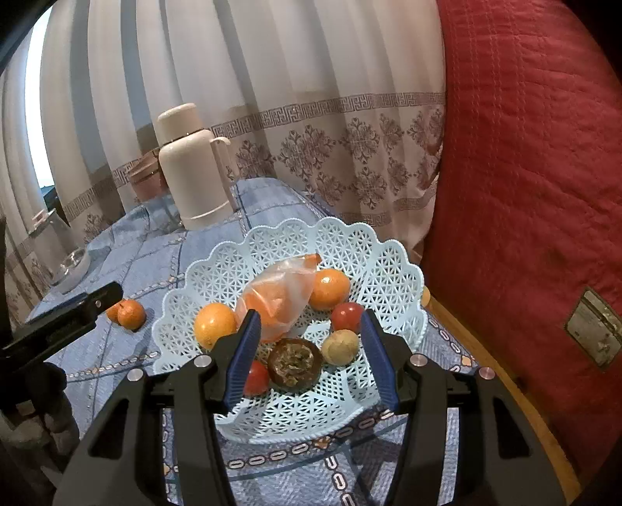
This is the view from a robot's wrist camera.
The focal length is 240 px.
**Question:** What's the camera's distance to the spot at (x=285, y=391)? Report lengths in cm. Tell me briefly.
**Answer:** 15.8 cm or so.

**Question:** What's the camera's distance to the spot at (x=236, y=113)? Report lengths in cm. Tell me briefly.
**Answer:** 57.0 cm or so.

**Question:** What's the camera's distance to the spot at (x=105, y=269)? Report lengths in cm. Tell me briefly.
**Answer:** 38.9 cm or so.

